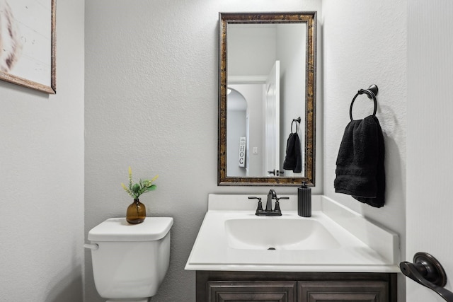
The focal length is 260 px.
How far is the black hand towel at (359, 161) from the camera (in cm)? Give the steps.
Endpoints: (370, 115), (370, 206)
Actual size ≈ 32.6 cm
Apparent size = 206 - 115 = 91 px
Depth = focal length * actual size / apparent size = 260 * 32.6 / 91 = 93.1 cm
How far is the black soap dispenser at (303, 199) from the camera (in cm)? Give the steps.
Endpoints: (304, 181), (304, 217)
Actual size ≈ 19.9 cm
Apparent size = 217 - 181 = 36 px
Depth = focal length * actual size / apparent size = 260 * 19.9 / 36 = 143.7 cm
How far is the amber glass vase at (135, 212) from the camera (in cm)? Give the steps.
Endpoints: (135, 198), (135, 224)
Actual size ≈ 14.5 cm
Apparent size = 224 - 198 = 26 px
Depth = focal length * actual size / apparent size = 260 * 14.5 / 26 = 145.0 cm
